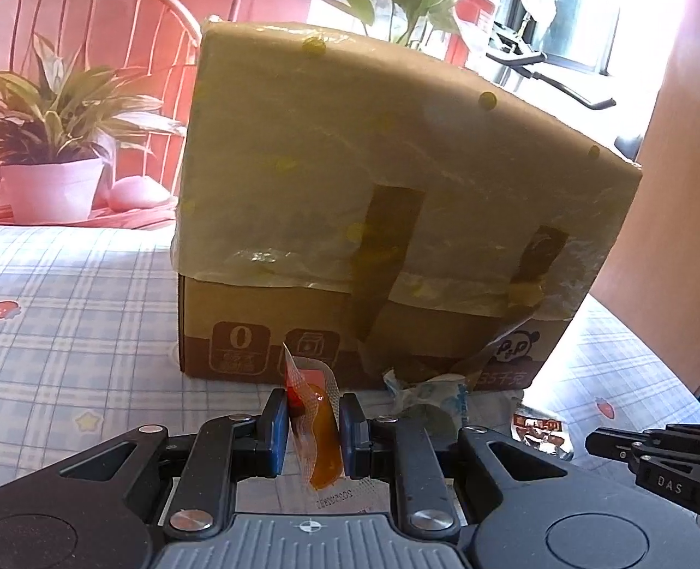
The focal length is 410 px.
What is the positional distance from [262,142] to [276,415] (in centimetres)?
12.8

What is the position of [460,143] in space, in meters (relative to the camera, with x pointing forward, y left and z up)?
(0.197, -0.058, 0.073)

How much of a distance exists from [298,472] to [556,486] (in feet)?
0.592

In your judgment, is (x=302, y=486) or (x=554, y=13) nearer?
(x=302, y=486)

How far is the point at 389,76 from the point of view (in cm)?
17.2

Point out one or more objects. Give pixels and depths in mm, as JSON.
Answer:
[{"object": "taped cardboard box", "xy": [400, 179], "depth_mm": 203}, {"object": "potted plant", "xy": [51, 175], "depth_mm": 396}]

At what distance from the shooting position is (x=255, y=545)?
0.051 m

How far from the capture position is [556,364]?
0.389m

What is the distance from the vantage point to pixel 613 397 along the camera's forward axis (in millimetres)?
363

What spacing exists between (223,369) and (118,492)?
200 mm

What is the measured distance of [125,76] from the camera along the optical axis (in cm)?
39.4

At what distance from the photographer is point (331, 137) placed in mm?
185

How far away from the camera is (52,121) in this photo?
0.365 metres

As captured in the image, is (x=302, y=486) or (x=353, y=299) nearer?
(x=302, y=486)

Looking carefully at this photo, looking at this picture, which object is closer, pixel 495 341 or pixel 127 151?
pixel 495 341

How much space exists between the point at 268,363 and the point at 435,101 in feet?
0.609

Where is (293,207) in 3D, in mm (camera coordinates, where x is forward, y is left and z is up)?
(202, 28, 39)

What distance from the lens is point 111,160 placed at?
442 mm
